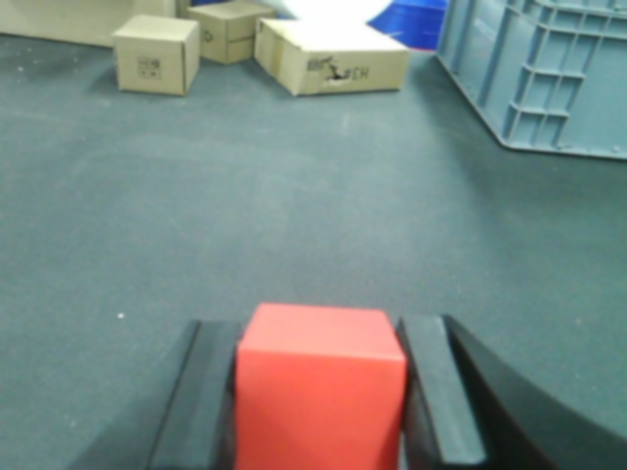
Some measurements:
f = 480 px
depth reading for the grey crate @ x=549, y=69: 71cm.
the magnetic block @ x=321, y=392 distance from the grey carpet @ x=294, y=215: 49cm.
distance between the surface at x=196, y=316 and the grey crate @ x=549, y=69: 61cm.
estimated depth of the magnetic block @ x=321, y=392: 9cm.
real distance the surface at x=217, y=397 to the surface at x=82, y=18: 110cm.
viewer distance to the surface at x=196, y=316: 43cm.
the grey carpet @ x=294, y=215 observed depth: 58cm.
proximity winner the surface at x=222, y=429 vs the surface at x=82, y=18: The surface at x=222, y=429.
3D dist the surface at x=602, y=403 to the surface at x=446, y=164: 41cm.
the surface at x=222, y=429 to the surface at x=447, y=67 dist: 114cm.
